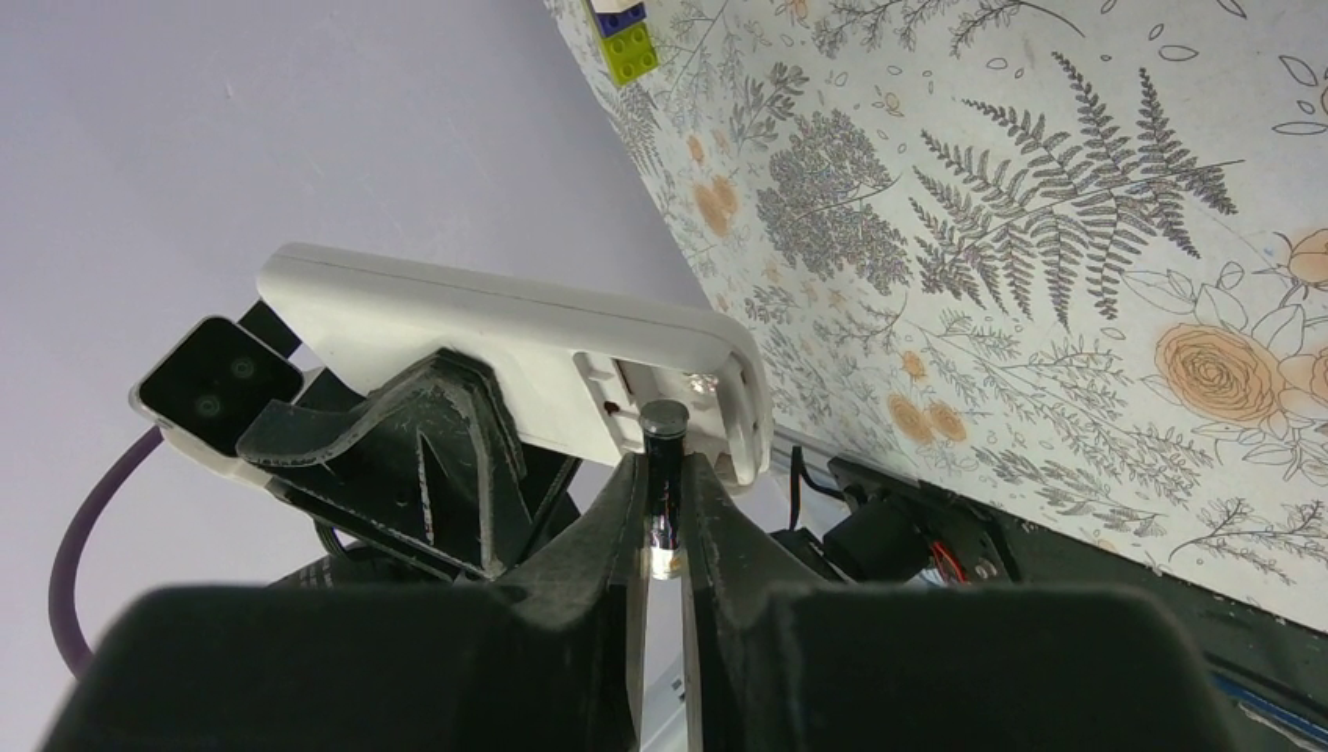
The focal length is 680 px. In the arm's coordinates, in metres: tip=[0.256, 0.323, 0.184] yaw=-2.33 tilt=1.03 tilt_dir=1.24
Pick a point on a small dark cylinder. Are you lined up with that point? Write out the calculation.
Small dark cylinder: at (664, 469)
Where the gripper would land if lowered vertically: (1218, 102)
Offset right in the image ≈ 0.002 m
Offset up in the image ≈ 0.011 m (as if seen from straight overhead; perspective puts the point's pixel below the landing spot)
Image right, in the arm's axes = (cos(yaw), sin(yaw)) = (cos(-2.33), sin(-2.33)) = (-0.688, -0.725)
Image up, in the arm's axes = (-sin(yaw), cos(yaw)) = (0.725, -0.688)
Move = offset right × image right + offset up × image up = 0.002 × (-0.688, -0.725) + 0.011 × (0.725, -0.688) = (0.007, -0.009) m
New position = tip + move = (0.256, 0.323) + (0.007, -0.009) = (0.263, 0.314) m
Length of the move = √(0.007² + (-0.009)²) = 0.011 m
Lined up (within 0.02 m)? 0.011 < 0.02, so yes
